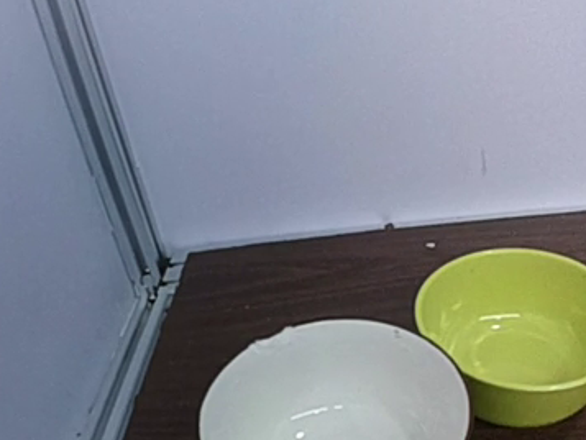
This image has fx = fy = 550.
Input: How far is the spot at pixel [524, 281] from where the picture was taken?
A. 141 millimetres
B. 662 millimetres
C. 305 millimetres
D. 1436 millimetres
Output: C. 305 millimetres
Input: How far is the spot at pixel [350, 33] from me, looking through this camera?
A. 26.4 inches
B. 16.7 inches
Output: B. 16.7 inches
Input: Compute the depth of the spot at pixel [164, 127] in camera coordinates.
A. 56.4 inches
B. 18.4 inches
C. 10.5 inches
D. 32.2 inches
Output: B. 18.4 inches
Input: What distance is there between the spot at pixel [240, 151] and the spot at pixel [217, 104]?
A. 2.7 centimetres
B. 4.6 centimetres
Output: B. 4.6 centimetres
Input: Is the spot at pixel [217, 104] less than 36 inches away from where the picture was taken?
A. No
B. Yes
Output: B. Yes
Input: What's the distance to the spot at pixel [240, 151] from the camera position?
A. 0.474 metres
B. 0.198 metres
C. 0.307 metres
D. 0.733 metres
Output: A. 0.474 metres
